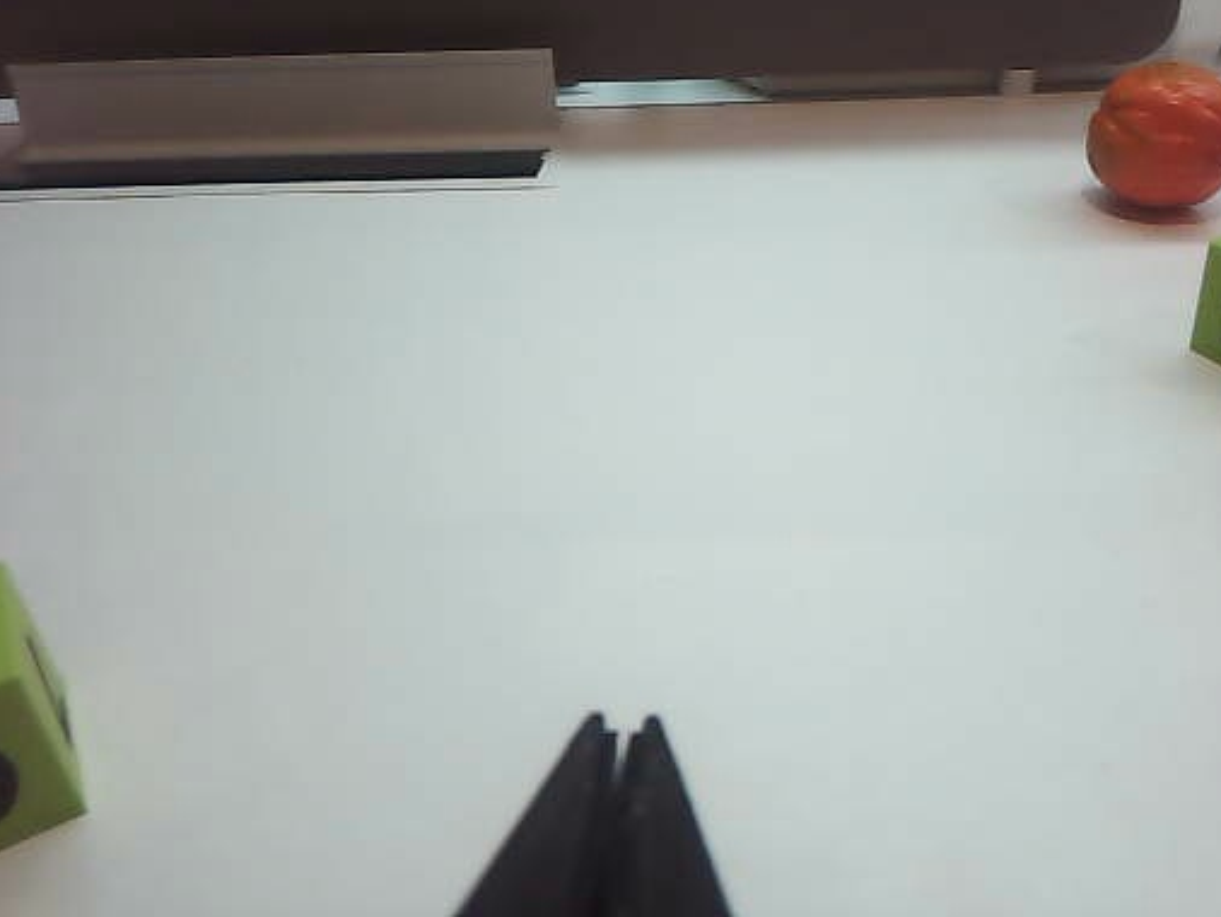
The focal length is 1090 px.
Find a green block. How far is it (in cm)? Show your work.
Pixel: (8, 754)
Edges: (13, 582), (13, 843)
Span in the image = 843 - 582 = 261 px
True span: about 6.4 cm
Distance = focal length * true span / span in the image = 1090 * 6.4 / 261 = 26.7 cm
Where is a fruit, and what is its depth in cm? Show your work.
Pixel: (1166, 126)
Edges: (1166, 63), (1166, 206)
Span in the image = 206 - 63 = 143 px
True span: about 7.2 cm
Distance = focal length * true span / span in the image = 1090 * 7.2 / 143 = 54.9 cm
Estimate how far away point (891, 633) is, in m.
0.33
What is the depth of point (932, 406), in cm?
43.2
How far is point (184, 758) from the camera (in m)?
0.29
